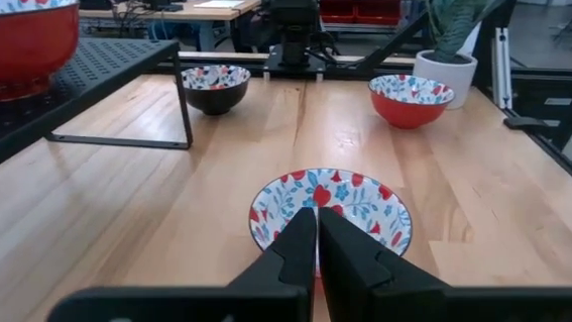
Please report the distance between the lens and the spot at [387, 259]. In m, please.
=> 0.067 m
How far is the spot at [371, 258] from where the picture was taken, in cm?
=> 6.8 cm
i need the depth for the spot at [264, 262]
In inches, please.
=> 2.7 in
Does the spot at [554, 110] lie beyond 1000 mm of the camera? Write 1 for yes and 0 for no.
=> 0
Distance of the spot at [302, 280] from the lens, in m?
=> 0.060 m
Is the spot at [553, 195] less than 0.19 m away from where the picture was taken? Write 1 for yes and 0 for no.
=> 0
